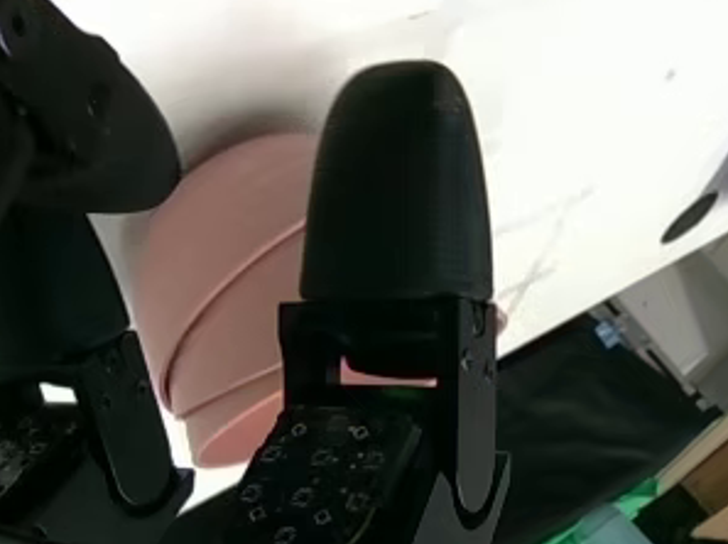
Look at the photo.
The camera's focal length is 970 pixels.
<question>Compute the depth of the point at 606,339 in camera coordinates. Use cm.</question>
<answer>It's about 121.4 centimetres away.</answer>
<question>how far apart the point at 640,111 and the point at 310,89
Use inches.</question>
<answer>Just about 10.9 inches.</answer>
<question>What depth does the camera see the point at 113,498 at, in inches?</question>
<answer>5.2 inches or so.</answer>
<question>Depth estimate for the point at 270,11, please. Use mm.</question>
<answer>Roughly 327 millimetres from the viewpoint.</answer>
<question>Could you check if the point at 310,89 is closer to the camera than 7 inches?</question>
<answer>nope</answer>
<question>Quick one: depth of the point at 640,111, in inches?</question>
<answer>Looks like 22.9 inches.</answer>
